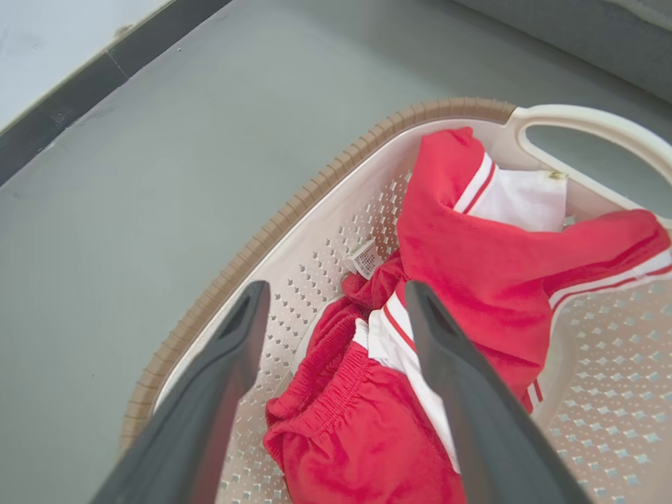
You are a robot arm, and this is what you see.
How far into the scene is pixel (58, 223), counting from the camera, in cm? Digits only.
41.9

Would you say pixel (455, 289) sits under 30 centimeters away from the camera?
yes

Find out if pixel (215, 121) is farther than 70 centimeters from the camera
no

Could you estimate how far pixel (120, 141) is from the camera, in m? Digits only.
0.455

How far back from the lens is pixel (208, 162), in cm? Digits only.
42.2

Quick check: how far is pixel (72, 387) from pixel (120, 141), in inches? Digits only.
12.1

